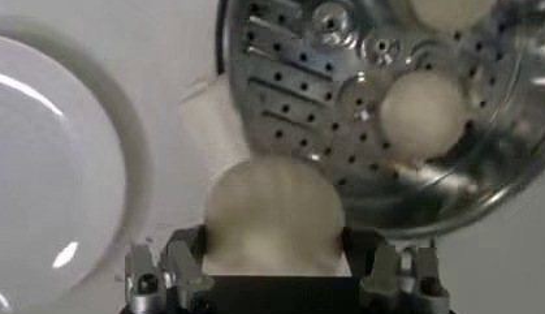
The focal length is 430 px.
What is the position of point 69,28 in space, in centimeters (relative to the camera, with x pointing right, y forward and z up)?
(-22.1, 44.5, 13.9)

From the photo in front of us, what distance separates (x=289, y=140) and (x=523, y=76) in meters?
0.22

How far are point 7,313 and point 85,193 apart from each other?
187 millimetres

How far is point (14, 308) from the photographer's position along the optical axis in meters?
0.52

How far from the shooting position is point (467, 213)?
1.159ft

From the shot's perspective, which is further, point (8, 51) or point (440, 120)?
point (8, 51)

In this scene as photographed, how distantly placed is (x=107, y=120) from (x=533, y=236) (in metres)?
0.57

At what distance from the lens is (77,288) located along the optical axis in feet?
1.74

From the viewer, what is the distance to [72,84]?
45.0 centimetres

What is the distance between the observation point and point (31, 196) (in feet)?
1.58

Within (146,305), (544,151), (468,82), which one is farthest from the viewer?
(468,82)

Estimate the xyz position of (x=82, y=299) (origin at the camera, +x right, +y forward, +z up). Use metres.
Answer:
(-0.240, 0.533, -0.178)

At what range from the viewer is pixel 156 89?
0.48m

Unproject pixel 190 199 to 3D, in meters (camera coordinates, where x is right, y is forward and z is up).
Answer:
(-0.102, 0.525, -0.052)

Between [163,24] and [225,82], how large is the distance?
0.694ft

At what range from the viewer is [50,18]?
43.8 cm

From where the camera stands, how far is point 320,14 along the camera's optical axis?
14.27 inches

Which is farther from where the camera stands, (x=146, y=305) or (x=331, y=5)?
(x=331, y=5)

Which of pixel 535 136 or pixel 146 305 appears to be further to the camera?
pixel 535 136

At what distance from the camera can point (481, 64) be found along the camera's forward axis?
0.39 metres

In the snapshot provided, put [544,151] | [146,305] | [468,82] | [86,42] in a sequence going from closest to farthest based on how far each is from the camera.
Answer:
[146,305]
[544,151]
[468,82]
[86,42]

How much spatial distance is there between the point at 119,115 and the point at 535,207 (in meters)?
0.55

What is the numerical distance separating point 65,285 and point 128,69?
277 mm
